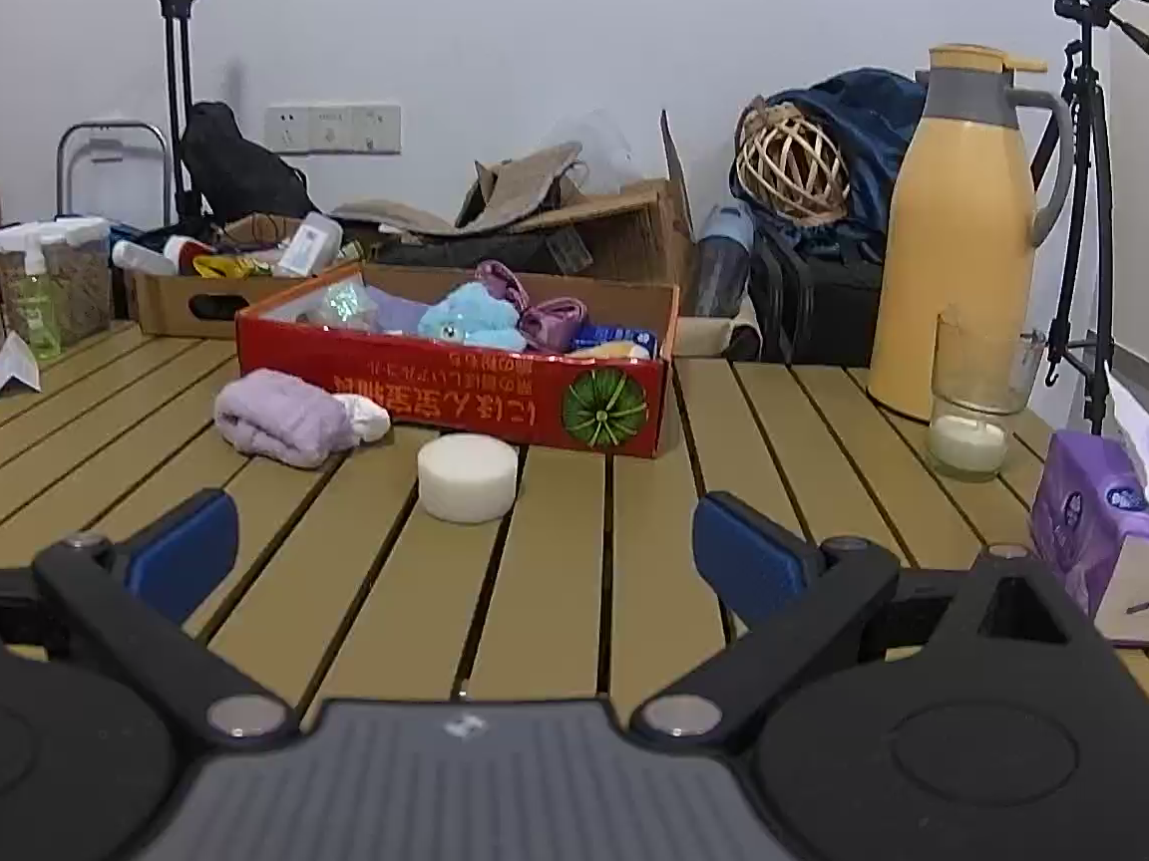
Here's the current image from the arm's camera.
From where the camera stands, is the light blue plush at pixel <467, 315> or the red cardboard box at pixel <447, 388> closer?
the red cardboard box

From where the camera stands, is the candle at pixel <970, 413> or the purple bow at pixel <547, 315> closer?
the candle

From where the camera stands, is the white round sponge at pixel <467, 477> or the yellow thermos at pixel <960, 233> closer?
the white round sponge

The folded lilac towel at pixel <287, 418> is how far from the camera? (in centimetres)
46.6 centimetres

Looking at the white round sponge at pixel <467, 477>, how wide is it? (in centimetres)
5.7 centimetres

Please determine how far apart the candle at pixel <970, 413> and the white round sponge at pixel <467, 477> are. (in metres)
0.343 metres

